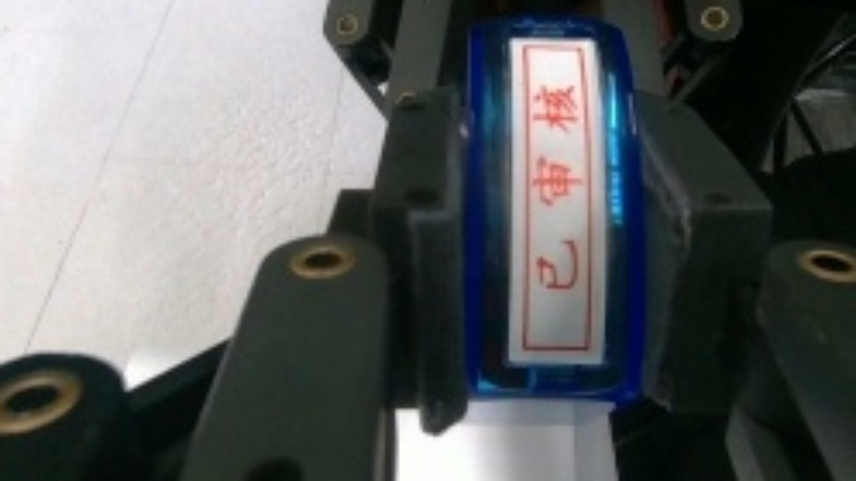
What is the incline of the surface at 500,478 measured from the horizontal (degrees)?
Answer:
1 degree
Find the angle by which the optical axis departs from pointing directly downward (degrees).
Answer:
39 degrees
